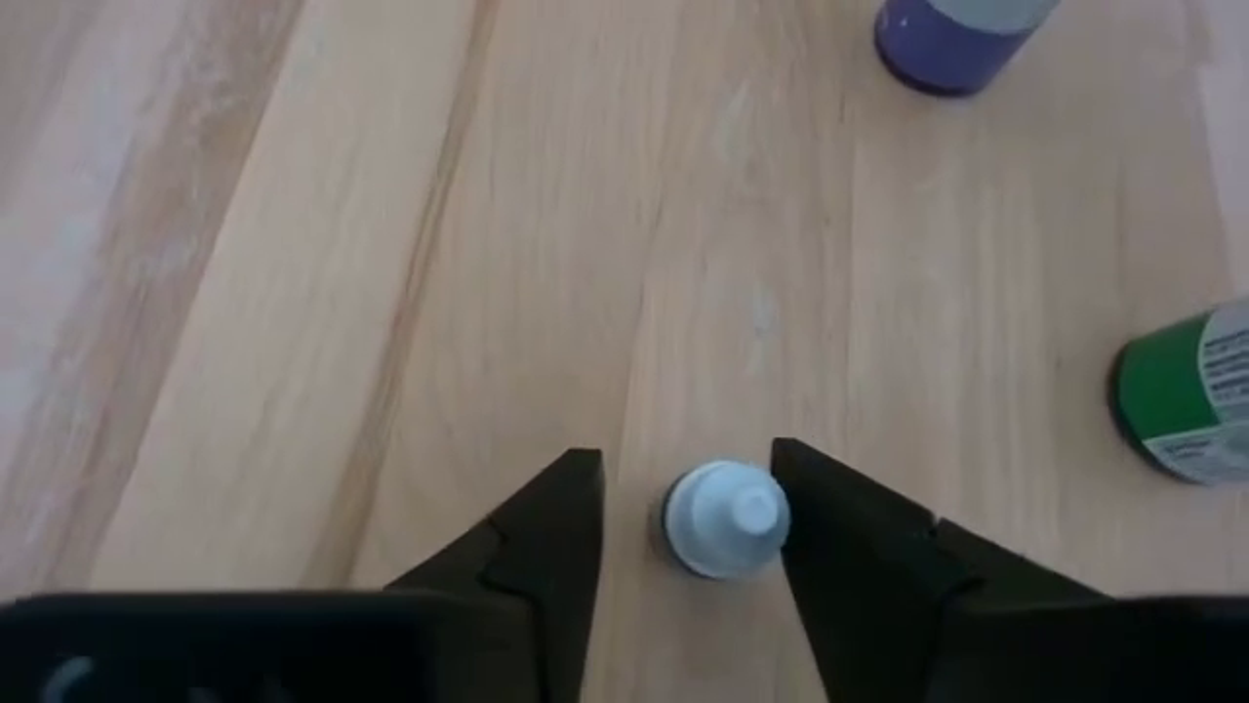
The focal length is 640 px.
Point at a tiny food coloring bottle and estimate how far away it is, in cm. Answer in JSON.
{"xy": [726, 518], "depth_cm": 9.2}
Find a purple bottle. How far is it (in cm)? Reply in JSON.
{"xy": [959, 40], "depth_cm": 14.9}
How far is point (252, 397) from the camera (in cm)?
12.7
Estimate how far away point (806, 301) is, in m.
0.141
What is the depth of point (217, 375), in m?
0.127
